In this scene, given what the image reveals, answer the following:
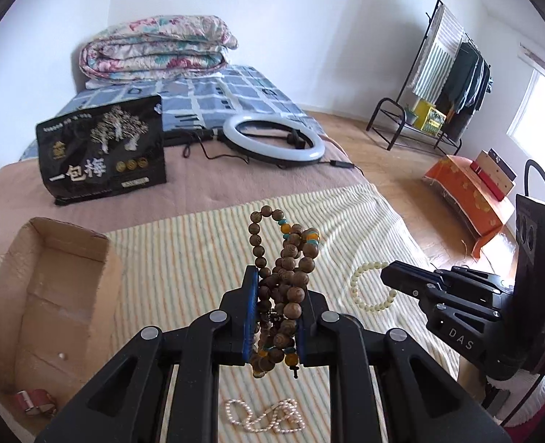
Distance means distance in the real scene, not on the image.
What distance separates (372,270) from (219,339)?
319 mm

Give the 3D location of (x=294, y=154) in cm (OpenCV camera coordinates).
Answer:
(4.4, -13.5, 43.8)

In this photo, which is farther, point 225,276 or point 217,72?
point 217,72

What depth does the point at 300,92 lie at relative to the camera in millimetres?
1566

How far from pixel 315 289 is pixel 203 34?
1.012 meters

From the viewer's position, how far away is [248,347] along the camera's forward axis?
0.226 feet

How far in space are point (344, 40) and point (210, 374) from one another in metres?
1.965

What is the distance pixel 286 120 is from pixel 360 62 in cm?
152.6

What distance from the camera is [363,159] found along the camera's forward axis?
1.338 m

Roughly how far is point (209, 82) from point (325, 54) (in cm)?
108.0

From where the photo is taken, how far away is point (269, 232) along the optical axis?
1.094 ft

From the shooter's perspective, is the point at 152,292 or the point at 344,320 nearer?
the point at 344,320

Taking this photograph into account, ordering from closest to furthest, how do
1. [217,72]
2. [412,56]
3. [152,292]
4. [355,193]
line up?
[152,292]
[355,193]
[217,72]
[412,56]

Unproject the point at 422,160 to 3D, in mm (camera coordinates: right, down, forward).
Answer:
(1453, -582, 1757)

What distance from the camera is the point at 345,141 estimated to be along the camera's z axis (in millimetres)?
1470

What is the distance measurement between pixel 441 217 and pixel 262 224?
136.8cm

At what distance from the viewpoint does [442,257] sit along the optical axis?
905 millimetres

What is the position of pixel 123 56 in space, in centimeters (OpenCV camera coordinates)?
(-64.2, -70.3, 60.5)

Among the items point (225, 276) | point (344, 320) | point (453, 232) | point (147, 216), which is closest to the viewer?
point (344, 320)

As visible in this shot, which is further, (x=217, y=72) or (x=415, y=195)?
(x=415, y=195)

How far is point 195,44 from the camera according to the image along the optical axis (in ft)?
2.335

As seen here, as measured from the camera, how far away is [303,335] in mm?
73

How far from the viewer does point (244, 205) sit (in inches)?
13.96
